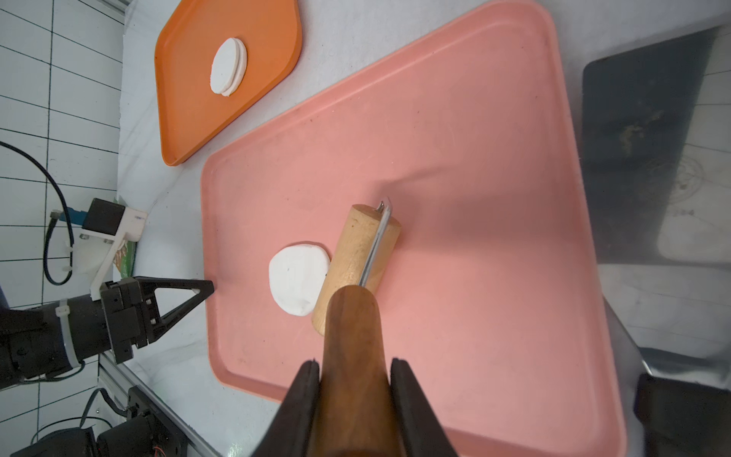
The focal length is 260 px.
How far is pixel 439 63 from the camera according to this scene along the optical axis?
196 mm

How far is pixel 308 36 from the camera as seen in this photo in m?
0.268

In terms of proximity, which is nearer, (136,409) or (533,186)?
(533,186)

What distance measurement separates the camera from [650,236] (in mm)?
132

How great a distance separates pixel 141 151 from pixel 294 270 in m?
0.472

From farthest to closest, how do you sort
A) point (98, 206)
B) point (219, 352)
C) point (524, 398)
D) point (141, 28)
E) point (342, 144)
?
point (141, 28), point (219, 352), point (98, 206), point (342, 144), point (524, 398)

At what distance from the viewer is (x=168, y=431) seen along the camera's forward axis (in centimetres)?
36.9

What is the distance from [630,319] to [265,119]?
0.342 metres

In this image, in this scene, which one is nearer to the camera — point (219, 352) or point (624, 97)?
point (624, 97)

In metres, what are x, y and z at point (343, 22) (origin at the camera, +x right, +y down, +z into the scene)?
(-0.014, -0.185, 0.245)

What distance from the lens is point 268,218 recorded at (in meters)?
0.288

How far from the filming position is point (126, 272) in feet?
1.609

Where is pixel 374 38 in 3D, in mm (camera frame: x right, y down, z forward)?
(15, -158, 226)

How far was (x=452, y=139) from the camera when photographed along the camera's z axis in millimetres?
187

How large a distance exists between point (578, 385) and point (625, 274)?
63 mm

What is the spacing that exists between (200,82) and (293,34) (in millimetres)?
199

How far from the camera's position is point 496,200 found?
0.561 ft
